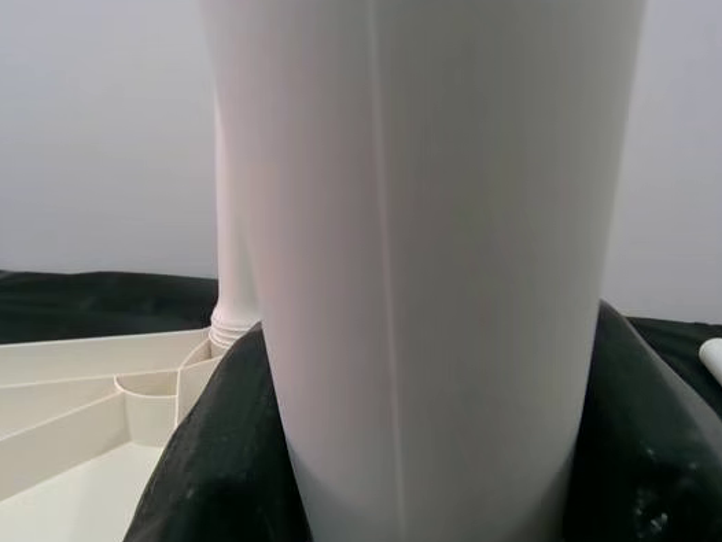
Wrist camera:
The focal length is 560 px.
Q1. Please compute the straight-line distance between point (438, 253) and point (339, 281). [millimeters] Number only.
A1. 10

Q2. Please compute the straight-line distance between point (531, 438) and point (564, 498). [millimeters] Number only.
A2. 14

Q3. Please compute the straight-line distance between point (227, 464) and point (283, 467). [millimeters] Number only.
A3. 8

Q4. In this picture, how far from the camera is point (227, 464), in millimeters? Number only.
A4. 55

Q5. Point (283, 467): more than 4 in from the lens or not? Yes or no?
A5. No.

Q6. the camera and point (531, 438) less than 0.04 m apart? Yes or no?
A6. No.

